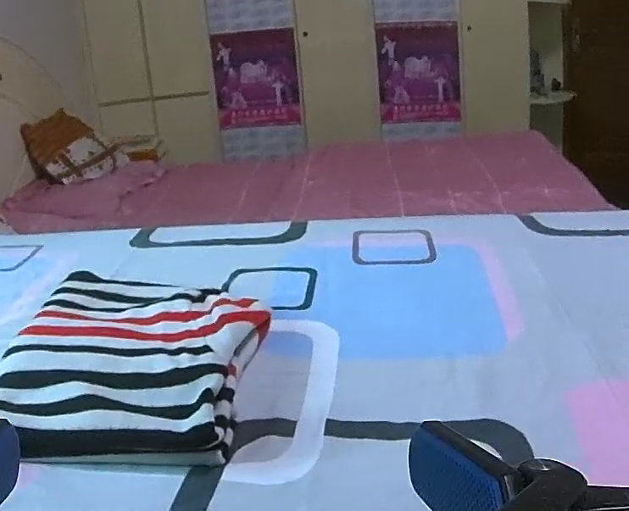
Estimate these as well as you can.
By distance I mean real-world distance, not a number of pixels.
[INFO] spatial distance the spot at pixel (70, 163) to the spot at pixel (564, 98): 2.41 m
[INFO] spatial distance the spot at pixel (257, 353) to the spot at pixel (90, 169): 1.80 m
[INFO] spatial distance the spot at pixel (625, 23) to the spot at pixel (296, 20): 1.90 m
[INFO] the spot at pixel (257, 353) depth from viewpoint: 0.59 m
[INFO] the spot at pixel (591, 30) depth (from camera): 3.12 m
